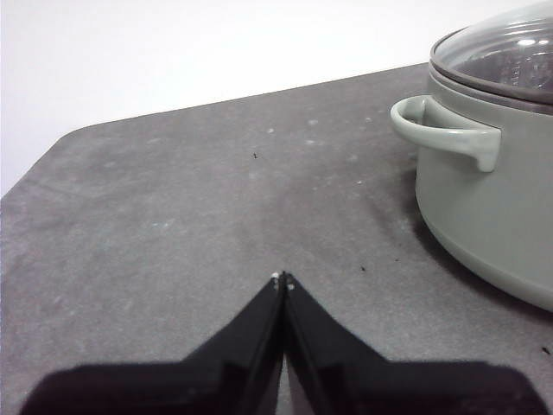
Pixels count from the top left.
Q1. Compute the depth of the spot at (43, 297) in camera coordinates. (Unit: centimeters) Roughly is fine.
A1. ~33 cm

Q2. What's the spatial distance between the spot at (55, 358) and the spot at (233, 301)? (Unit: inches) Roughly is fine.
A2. ~5 in

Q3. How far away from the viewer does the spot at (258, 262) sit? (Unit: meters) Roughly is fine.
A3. ~0.33 m

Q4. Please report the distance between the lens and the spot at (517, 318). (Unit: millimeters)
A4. ~247 mm

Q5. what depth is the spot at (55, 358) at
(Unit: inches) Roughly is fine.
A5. ~11 in

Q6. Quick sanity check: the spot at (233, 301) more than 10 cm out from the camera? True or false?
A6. true

